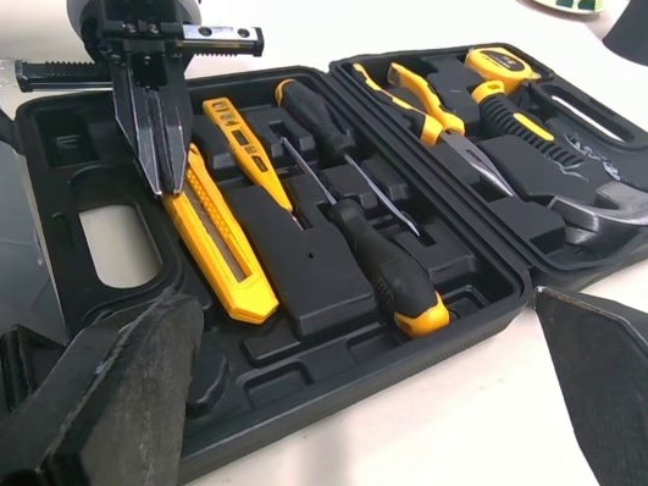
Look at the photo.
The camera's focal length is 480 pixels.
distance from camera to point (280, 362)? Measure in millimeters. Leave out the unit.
199
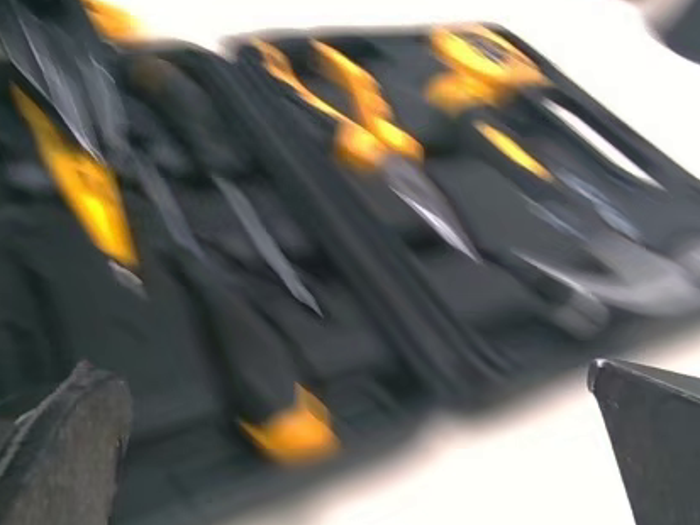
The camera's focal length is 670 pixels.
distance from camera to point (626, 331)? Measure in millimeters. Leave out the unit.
248
